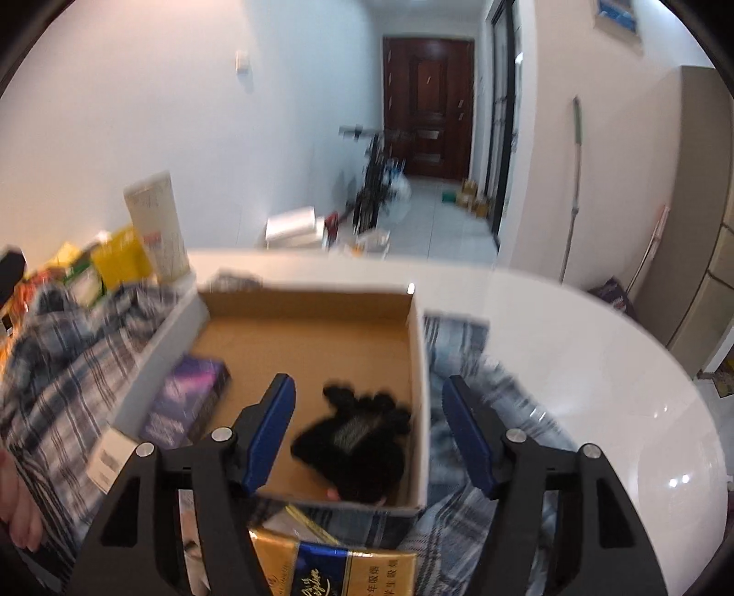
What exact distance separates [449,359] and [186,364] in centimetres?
24.5

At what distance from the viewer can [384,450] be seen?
148 millimetres

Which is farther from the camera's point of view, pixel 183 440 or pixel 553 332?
pixel 553 332

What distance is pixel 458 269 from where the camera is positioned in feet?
1.263

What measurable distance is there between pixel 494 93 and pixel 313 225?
92.70 inches

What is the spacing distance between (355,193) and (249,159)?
1.738 metres

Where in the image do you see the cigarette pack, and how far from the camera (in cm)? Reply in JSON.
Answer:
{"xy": [188, 404], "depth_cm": 18.6}

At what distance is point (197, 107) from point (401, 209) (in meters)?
2.278

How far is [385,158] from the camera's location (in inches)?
83.83

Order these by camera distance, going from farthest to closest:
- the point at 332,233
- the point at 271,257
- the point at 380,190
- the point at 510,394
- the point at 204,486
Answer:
the point at 380,190, the point at 332,233, the point at 271,257, the point at 510,394, the point at 204,486

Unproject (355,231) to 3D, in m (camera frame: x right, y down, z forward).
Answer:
(-0.070, -0.502, 1.840)

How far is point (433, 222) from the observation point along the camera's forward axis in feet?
8.121

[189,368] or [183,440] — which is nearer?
[183,440]

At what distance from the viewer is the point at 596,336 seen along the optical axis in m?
0.268

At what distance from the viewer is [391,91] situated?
2.993 m

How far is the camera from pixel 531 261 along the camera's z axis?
126.5cm

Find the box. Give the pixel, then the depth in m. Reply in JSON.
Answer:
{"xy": [420, 367], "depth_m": 0.190}

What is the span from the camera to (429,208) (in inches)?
109.26

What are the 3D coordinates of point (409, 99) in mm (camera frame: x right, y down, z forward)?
(587, -2791, 3014)

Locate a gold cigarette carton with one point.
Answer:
(335,573)
